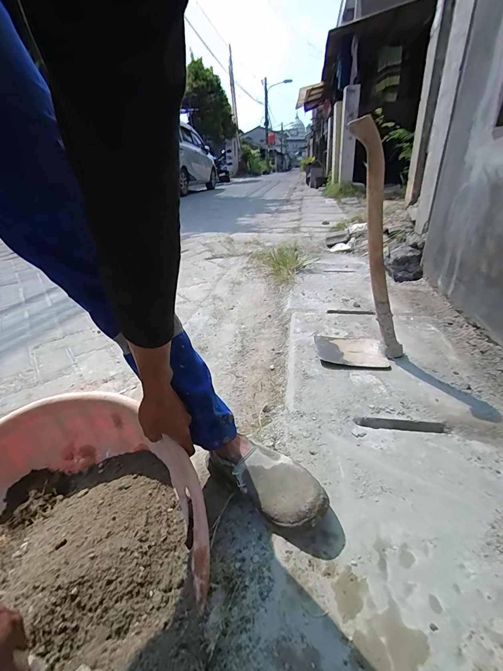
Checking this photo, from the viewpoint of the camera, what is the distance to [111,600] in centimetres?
43.3

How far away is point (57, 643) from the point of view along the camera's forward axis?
15.56 inches

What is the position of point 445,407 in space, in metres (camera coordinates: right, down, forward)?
(0.474, 0.175, 0.782)

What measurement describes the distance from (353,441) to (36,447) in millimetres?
631

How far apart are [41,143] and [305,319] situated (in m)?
0.96

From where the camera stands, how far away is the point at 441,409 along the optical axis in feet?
2.54

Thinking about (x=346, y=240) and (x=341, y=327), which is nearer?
(x=341, y=327)

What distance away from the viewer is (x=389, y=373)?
902 millimetres

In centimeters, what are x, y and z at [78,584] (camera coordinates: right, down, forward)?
(-23.3, 33.5, 43.2)

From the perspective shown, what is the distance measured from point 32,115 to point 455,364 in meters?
1.08

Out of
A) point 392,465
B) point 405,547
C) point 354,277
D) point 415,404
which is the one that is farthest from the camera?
point 354,277

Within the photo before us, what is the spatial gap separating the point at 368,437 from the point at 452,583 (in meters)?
0.28

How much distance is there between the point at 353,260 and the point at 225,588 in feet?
6.53

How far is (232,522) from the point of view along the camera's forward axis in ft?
1.84

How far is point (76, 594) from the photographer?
424 millimetres

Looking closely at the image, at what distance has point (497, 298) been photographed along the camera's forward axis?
1047 millimetres

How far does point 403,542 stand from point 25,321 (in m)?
1.61

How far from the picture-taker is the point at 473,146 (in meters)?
1.20

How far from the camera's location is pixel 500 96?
1.10 m

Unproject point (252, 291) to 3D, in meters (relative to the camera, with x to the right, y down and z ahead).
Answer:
(0.007, -0.233, 1.691)

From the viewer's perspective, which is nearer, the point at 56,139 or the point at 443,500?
the point at 56,139

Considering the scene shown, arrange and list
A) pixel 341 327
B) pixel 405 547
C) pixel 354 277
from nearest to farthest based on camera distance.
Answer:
pixel 405 547 < pixel 341 327 < pixel 354 277

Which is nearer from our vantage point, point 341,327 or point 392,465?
point 392,465
